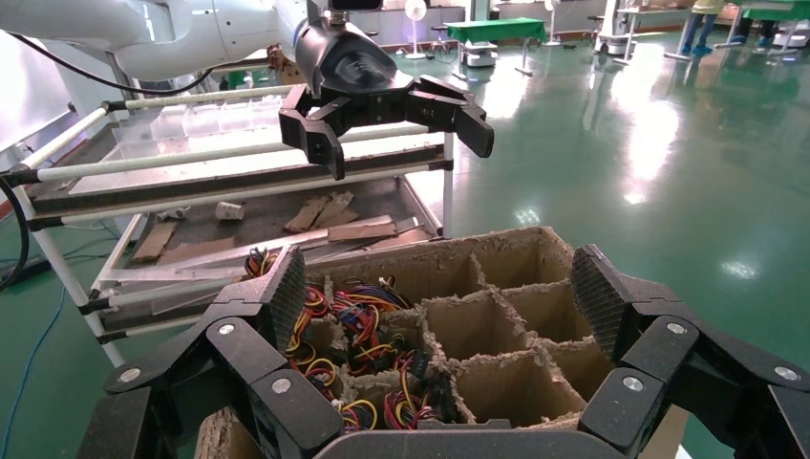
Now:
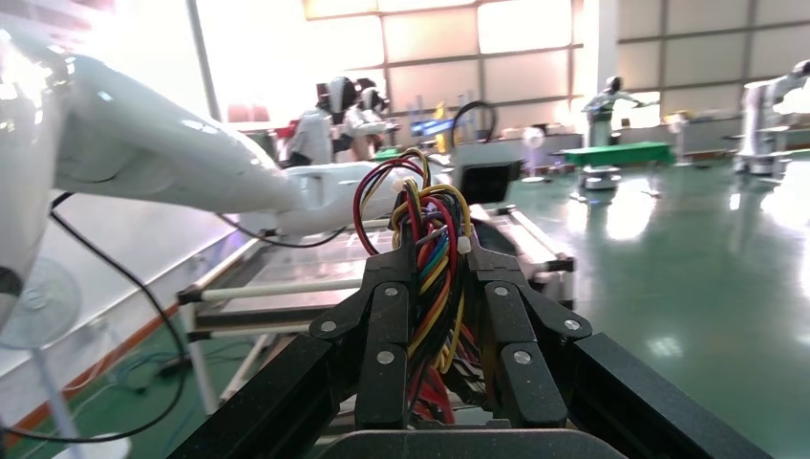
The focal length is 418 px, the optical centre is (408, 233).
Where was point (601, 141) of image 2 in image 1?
[482, 14]
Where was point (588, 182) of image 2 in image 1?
[469, 59]
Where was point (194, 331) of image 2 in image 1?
[35, 218]
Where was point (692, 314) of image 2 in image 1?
[551, 179]
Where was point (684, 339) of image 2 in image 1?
[543, 201]
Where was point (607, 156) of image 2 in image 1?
[488, 31]
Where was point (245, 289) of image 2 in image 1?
[95, 165]
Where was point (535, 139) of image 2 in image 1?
[417, 10]
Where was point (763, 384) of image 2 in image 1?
[597, 231]
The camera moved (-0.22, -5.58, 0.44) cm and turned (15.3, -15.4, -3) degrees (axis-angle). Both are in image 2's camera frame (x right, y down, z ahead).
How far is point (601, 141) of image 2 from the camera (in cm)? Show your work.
Same point in image 1: (482, 14)
Lens distortion: small
With the camera's turn undone = (482, 14) rotated by (-15.3, 15.4, 3) degrees = (602, 136)
Disparity in y = 136 - 141 = -5 px, too small to triangulate
Depth by eye ≈ 596.1 cm
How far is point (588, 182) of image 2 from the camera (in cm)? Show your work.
Same point in image 1: (469, 59)
Lens distortion: small
With the camera's turn undone = (469, 59) rotated by (-15.3, 15.4, 3) degrees = (589, 178)
Disparity in y = 178 - 182 = -4 px, too small to triangulate
Depth by eye ≈ 574.2 cm
